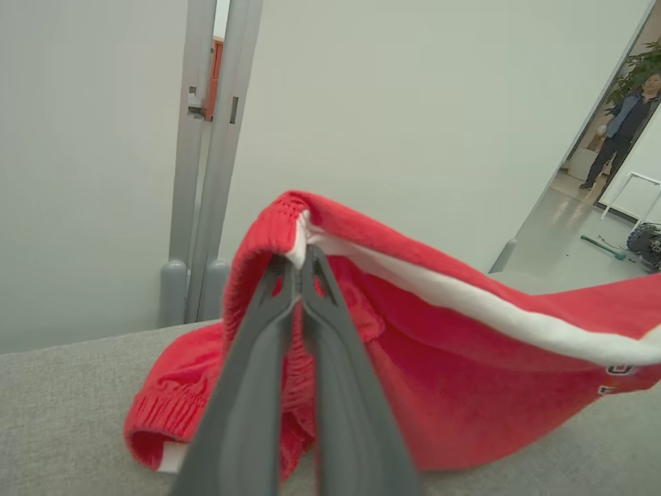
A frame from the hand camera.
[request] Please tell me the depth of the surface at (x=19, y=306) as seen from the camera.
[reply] 413 mm
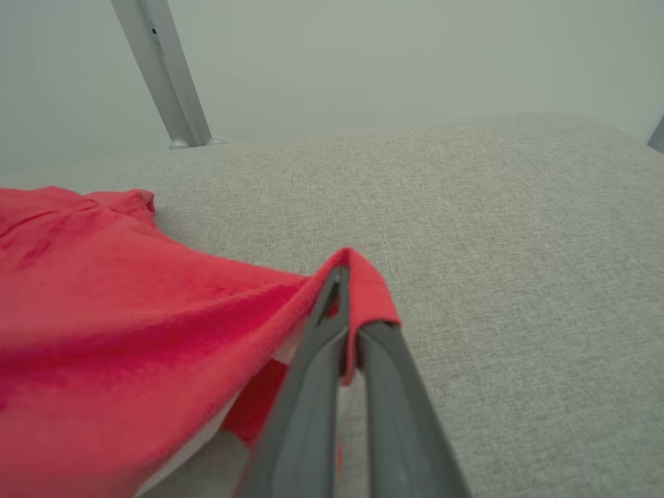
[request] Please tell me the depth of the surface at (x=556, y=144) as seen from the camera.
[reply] 292 mm
